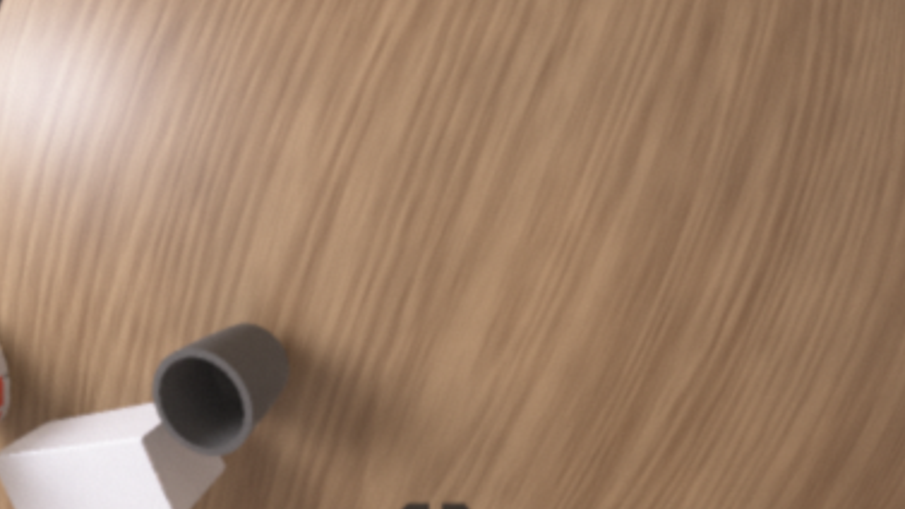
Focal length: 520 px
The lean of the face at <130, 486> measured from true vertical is 90°.
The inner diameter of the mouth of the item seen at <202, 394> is 4cm.
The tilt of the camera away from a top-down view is 6°.
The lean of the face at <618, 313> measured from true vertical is 90°.
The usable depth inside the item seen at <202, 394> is 4cm.
